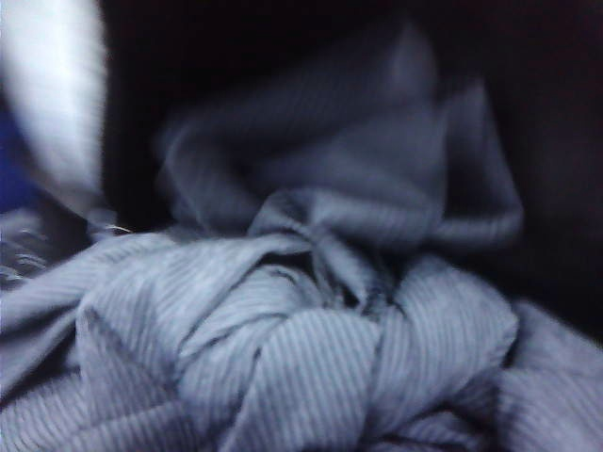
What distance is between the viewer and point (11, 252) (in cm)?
35.7

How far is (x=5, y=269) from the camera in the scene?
344 millimetres

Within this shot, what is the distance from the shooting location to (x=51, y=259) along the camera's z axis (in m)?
0.35

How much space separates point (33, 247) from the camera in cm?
36.2
